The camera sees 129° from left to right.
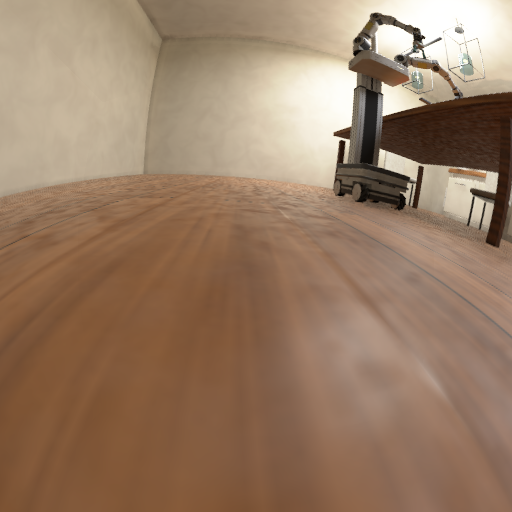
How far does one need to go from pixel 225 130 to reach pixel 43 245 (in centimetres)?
387.4

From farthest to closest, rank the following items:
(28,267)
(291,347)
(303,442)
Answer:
(28,267) → (291,347) → (303,442)

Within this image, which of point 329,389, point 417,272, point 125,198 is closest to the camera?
point 329,389

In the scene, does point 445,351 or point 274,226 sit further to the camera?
point 274,226

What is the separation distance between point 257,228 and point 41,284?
0.932 feet

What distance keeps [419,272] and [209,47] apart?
4.650 meters

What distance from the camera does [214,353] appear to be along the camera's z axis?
100 mm

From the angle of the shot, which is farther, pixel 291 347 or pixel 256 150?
pixel 256 150

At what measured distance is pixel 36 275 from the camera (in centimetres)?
13.1

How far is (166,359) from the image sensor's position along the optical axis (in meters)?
0.091

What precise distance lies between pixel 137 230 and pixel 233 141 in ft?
12.339

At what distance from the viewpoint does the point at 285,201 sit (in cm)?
73.7

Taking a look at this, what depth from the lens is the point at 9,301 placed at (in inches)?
3.61

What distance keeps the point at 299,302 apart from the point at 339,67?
4.858 metres

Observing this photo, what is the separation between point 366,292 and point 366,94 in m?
1.793

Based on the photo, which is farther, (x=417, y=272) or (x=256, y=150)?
(x=256, y=150)

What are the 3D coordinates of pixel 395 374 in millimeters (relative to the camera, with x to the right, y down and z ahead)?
(71, 60, 89)

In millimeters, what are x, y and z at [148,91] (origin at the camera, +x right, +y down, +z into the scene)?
(-1862, -2850, 2901)

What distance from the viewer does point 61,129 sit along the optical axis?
1.321m

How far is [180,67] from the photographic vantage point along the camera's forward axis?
9.493 ft

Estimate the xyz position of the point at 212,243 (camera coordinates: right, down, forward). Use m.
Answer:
(-0.049, -0.014, 0.253)

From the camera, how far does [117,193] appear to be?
2.209ft

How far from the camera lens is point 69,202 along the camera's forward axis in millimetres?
487
